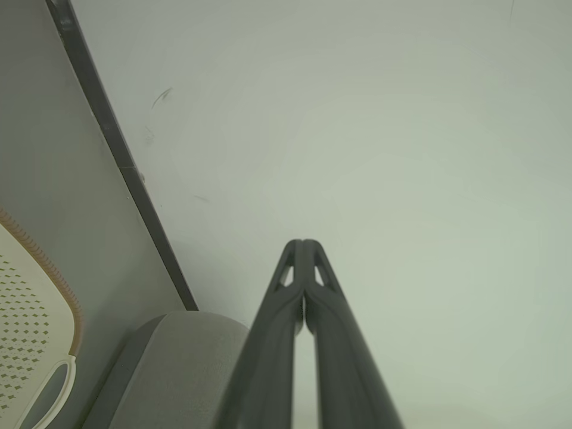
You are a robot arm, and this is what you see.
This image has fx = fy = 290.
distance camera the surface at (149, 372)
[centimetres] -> 67.0 centimetres.
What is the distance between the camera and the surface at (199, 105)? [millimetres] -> 709 millimetres.
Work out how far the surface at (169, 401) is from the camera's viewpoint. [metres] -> 0.608 metres.
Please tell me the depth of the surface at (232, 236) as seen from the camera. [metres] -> 0.883 metres.
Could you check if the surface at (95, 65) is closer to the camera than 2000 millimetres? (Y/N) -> Y.
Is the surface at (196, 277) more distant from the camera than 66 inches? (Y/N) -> N.
